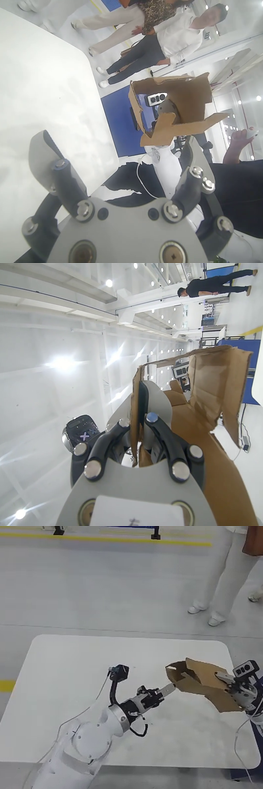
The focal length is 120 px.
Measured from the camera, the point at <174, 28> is 4 feet away.
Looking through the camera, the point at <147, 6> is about 4 feet away.
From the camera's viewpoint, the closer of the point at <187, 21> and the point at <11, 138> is the point at <11, 138>.
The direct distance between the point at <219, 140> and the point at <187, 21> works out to 19 feet.
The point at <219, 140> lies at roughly 18 feet from the camera.
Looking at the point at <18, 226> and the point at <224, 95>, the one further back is the point at <224, 95>.
